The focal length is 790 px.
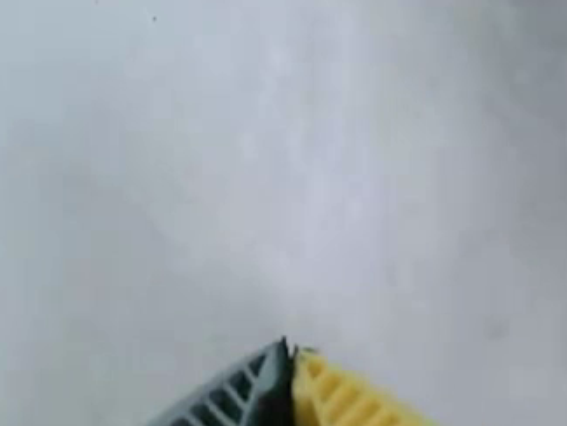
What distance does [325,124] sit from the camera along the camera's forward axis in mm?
191

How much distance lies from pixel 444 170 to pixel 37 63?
126 millimetres

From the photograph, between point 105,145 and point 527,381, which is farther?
point 105,145

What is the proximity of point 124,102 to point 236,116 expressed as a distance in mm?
35

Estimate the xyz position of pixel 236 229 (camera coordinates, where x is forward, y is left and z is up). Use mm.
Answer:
(191, 11, -4)

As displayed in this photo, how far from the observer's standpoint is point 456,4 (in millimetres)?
189

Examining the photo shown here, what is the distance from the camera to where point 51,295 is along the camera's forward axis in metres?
0.20

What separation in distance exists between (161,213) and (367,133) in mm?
56

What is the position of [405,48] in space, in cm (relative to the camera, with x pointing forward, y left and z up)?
(19.0, -3.0, 4.0)

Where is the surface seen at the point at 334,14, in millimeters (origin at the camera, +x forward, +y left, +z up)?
(202, -13, 50)

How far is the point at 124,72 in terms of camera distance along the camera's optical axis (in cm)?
22.1

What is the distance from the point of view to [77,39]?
232 mm

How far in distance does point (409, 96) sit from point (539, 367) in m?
0.07

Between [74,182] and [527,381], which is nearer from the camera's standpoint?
[527,381]

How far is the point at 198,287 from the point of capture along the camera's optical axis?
0.19m

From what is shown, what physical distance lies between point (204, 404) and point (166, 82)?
12.0 centimetres

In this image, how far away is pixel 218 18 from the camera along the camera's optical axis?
0.21 meters

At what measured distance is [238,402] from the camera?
0.11m

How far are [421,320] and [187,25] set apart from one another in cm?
10.6

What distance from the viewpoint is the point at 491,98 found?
6.99 inches
